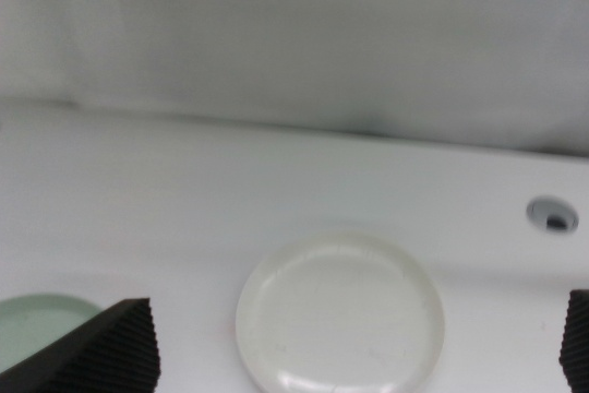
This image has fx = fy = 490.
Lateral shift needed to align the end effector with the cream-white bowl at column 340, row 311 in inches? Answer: Relative to the jaws, the side-to-side position of the cream-white bowl at column 340, row 311 is 0.4 inches left.
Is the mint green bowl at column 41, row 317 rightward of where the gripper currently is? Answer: no
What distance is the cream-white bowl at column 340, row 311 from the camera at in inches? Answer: The z-distance from the camera to the cream-white bowl at column 340, row 311 is 17.8 inches.
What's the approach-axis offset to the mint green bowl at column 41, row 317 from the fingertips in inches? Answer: In the gripper's forward direction, the gap from the tips to the mint green bowl at column 41, row 317 measures 10.6 inches.
